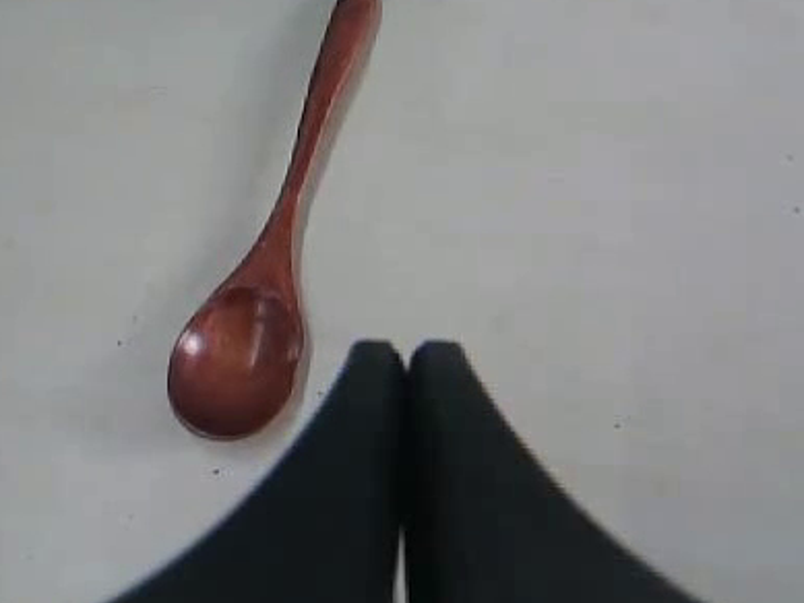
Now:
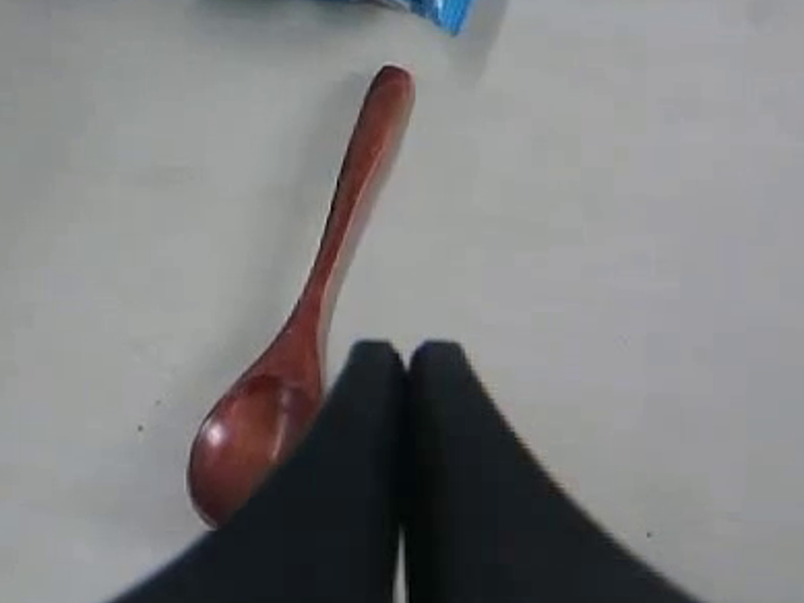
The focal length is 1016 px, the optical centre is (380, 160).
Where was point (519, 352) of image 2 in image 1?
[489, 258]
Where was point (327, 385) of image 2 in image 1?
[301, 295]
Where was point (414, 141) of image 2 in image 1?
[382, 55]
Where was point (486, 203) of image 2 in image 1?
[455, 114]
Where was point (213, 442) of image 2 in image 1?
[191, 354]
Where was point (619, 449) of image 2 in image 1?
[585, 347]
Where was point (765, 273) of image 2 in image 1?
[729, 174]
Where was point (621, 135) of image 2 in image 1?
[587, 43]
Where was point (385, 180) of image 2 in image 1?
[354, 95]
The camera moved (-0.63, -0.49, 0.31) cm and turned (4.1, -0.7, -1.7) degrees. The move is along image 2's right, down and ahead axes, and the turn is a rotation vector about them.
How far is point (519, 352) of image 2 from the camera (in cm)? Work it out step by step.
Same point in image 1: (489, 258)
Lens distortion: small
Corrected for the turn = (489, 258) rotated by (-4.1, 0.7, 1.7) degrees = (499, 336)
Shift in x = 499 − 519 = -20 px
Pixels from centre = 499 − 380 = 119 px
Depth = (focal length × move right − pixels from centre × move ahead) / shift = (1016 × (-0.63) − 119 × 0.31) / (-20) = (-640.08 − 36.89) / (-20) = -676.97 / (-20) = 33.8 cm
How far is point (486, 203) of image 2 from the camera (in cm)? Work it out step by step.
Same point in image 1: (455, 114)
Lens distortion: small
Corrected for the turn = (455, 114) rotated by (-4.1, 0.7, 1.7) degrees = (468, 189)
Shift in x = 468 − 486 = -18 px
Pixels from centre = 468 − 380 = 88 px
Depth = (focal length × move right − pixels from centre × move ahead) / shift = (1016 × (-0.63) − 88 × 0.31) / (-18) = (-640.08 − 27.28) / (-18) = -667.36 / (-18) = 37.1 cm
